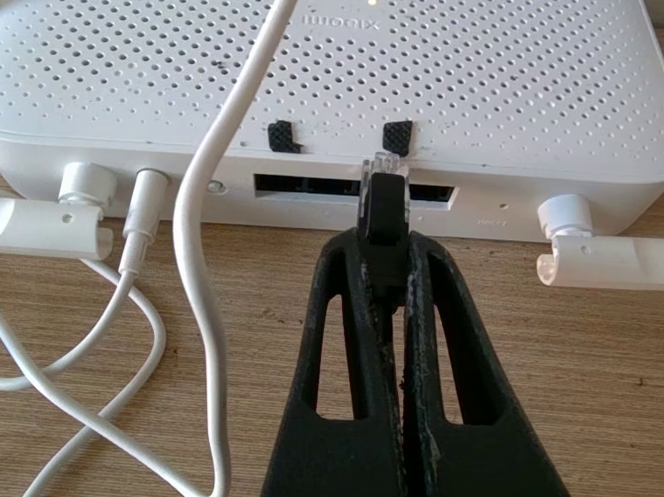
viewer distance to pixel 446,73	16.6 cm.
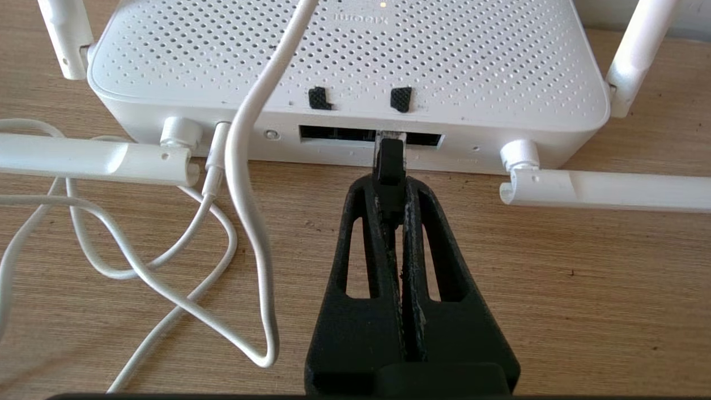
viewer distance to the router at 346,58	14.5 cm.
